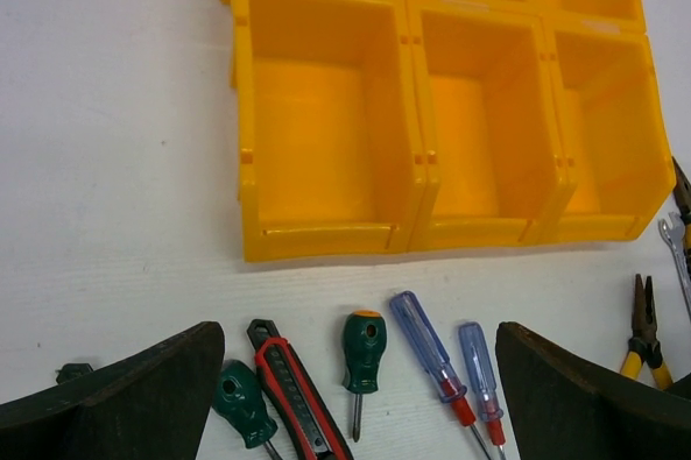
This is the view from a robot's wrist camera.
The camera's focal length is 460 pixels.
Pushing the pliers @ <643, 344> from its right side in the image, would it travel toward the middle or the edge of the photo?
the middle
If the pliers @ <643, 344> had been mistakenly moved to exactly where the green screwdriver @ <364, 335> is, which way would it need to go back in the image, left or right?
right
